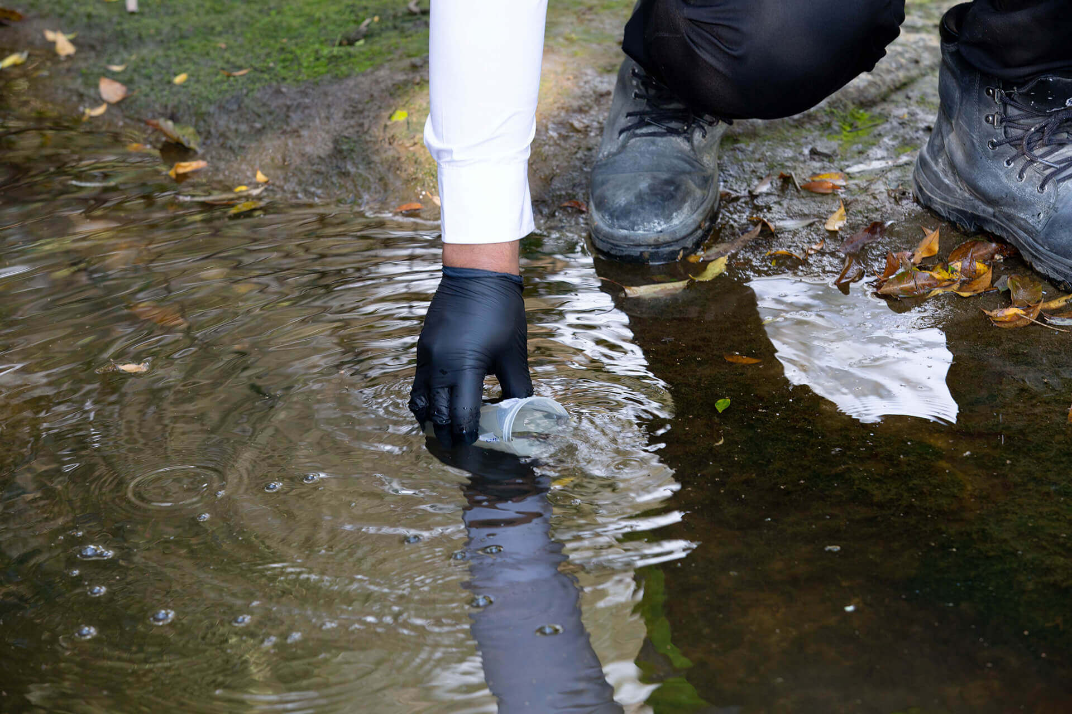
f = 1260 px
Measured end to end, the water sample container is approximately 0.12 meters.
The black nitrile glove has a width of 0.09 meters.
